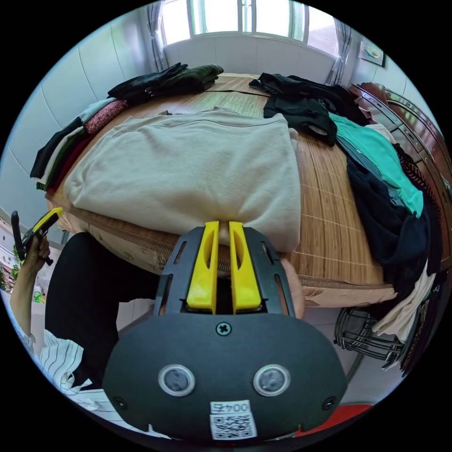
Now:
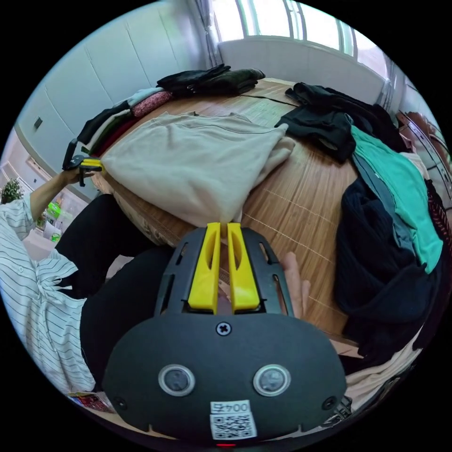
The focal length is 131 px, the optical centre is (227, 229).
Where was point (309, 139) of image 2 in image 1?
[300, 127]
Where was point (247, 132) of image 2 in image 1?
[246, 125]
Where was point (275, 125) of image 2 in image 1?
[265, 117]
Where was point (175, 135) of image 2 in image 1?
[158, 135]
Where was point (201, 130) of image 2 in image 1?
[190, 126]
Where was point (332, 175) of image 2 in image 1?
[332, 159]
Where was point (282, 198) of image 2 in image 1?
[311, 187]
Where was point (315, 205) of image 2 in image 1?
[335, 188]
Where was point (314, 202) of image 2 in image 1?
[332, 185]
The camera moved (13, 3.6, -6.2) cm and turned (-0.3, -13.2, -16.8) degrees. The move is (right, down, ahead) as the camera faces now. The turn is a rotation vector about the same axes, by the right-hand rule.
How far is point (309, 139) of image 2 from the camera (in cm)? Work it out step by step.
In image 1: (300, 127)
Lens distortion: too large to triangulate
Estimated depth ~ 29.6 cm
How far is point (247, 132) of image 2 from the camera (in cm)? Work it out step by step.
In image 1: (246, 125)
Lens distortion: too large to triangulate
Estimated depth ~ 30.6 cm
